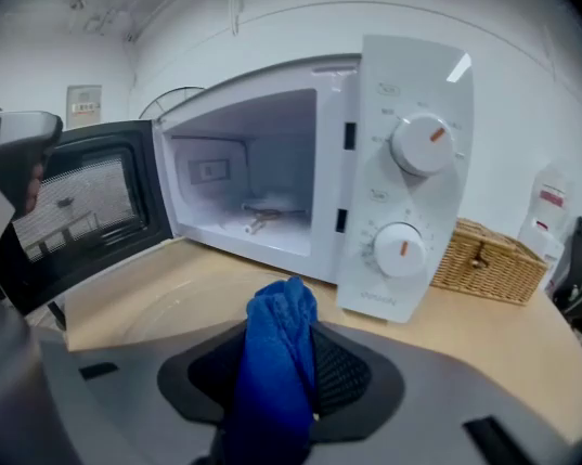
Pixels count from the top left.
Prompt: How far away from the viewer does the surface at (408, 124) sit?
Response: 7.7cm

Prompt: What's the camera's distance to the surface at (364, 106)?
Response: 9.3cm

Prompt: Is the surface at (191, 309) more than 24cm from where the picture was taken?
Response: no

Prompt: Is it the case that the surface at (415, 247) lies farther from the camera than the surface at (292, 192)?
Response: no

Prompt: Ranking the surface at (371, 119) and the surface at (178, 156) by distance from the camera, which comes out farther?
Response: the surface at (178, 156)

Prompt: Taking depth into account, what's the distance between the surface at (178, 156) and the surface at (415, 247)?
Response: 38.2cm

